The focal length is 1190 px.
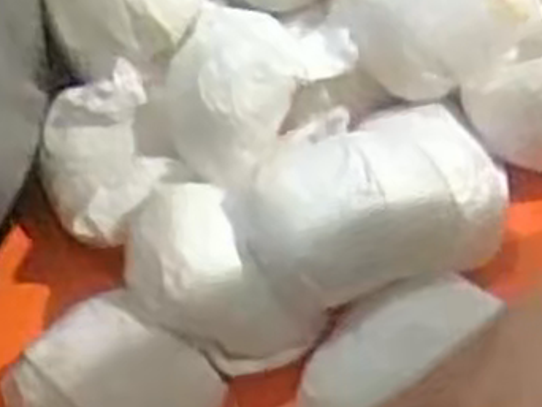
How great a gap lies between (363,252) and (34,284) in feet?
0.586

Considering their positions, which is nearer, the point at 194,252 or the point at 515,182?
the point at 194,252

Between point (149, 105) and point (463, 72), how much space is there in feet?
0.495

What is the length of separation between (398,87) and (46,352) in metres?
0.213

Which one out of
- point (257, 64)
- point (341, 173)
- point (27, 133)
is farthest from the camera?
point (27, 133)

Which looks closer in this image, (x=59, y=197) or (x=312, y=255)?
(x=312, y=255)

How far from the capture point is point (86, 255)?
59.0 centimetres

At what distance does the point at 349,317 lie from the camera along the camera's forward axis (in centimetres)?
52.7

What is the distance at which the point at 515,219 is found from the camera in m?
0.609

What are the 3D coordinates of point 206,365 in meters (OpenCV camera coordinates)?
(-0.029, 0.072, 0.531)

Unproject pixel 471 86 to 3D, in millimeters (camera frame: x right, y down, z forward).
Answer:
(95, -56, 576)

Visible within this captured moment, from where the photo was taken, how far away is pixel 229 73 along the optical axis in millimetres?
532

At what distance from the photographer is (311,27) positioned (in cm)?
59.2

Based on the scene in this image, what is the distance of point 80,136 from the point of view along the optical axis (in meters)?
0.577

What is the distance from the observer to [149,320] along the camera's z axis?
0.525 meters

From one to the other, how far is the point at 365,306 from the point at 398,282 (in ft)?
0.059

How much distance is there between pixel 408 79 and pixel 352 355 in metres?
0.142

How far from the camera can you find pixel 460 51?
569 millimetres

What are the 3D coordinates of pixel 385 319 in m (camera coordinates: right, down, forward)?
(0.050, 0.050, 0.522)

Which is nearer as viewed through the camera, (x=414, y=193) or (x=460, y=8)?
(x=414, y=193)

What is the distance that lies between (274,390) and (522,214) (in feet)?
0.515

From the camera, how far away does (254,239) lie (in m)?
0.510

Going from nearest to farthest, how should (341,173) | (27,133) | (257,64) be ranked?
(341,173), (257,64), (27,133)
